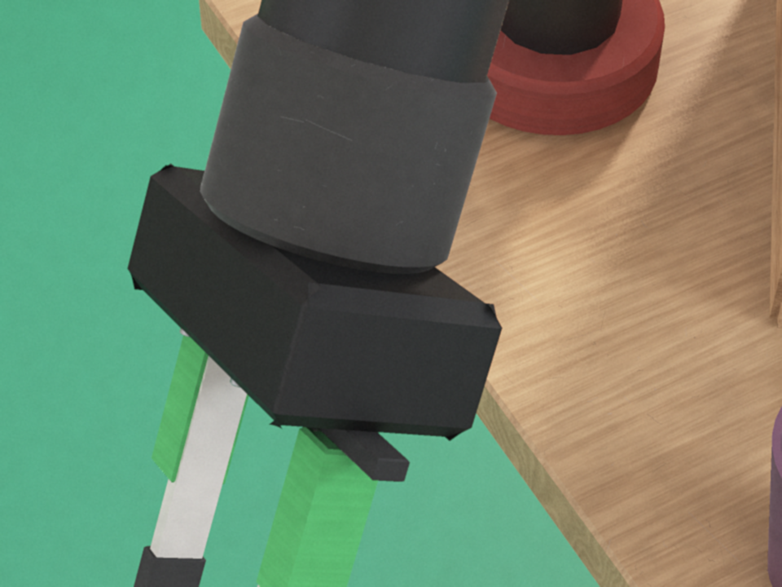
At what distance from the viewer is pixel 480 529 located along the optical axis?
148.4cm

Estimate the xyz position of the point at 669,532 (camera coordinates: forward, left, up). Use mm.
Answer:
(764, -112, -96)

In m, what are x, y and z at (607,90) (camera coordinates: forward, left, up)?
(0.883, -0.100, 0.094)

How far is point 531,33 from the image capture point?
884 mm

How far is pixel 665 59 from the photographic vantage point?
938 mm

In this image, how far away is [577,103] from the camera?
884 mm

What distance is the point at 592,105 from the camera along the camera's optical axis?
0.887 metres

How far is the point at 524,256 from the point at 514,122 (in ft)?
0.251

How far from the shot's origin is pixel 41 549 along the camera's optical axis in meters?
1.471

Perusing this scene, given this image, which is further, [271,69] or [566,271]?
[566,271]

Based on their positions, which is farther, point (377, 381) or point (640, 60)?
point (640, 60)

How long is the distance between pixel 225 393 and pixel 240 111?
9.9cm

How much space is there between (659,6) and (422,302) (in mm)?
486

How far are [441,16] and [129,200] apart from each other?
1.267 m

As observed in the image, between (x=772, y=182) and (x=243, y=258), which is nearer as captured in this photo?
(x=243, y=258)

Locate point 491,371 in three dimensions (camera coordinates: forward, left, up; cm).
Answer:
(81.6, -4.3, -3.3)

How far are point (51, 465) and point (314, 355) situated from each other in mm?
1104

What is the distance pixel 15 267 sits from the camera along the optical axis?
1652 mm

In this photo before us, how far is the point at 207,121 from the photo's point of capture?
1.764m

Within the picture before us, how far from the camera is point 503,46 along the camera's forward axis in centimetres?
89.3

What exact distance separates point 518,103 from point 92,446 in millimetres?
741
